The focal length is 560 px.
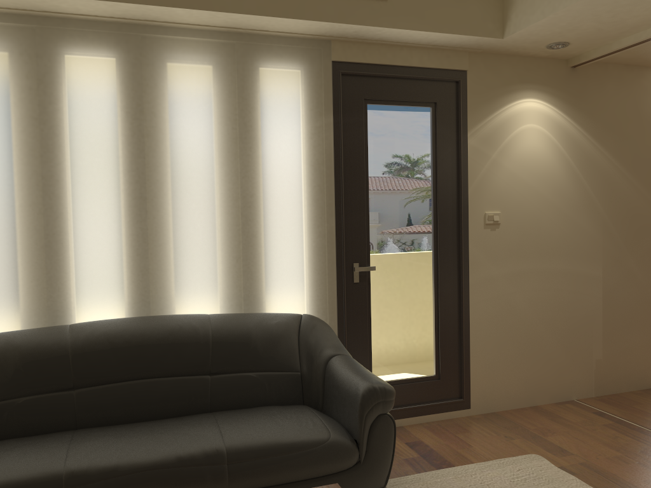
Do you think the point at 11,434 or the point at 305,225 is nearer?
the point at 11,434

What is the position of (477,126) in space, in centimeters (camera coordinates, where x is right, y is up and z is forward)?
(108, 83, 401)

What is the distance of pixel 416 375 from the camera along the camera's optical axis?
3987mm

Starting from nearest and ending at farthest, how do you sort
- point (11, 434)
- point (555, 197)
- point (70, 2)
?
point (11, 434) → point (70, 2) → point (555, 197)

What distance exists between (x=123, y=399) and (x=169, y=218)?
1064mm

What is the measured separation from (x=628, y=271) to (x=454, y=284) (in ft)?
5.17

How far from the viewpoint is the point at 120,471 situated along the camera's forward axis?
2.32 m

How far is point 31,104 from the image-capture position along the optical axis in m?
3.09

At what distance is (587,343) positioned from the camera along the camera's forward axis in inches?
173

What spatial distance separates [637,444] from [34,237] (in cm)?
380

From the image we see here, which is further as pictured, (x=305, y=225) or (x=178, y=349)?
(x=305, y=225)

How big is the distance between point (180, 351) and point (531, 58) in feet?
10.5

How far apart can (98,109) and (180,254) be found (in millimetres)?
942

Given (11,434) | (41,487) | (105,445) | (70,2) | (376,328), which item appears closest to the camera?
(41,487)

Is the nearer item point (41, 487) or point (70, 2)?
point (41, 487)

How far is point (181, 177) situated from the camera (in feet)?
11.0

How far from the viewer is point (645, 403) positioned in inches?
168

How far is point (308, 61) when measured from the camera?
3.58m

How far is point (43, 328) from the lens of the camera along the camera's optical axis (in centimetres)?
293

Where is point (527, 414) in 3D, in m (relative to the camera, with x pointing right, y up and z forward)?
(1.46, -1.23, 4.07)

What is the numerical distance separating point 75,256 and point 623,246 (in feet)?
13.1

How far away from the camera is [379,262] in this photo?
3.87m

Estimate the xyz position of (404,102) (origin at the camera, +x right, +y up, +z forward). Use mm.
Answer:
(543, 970, 3866)
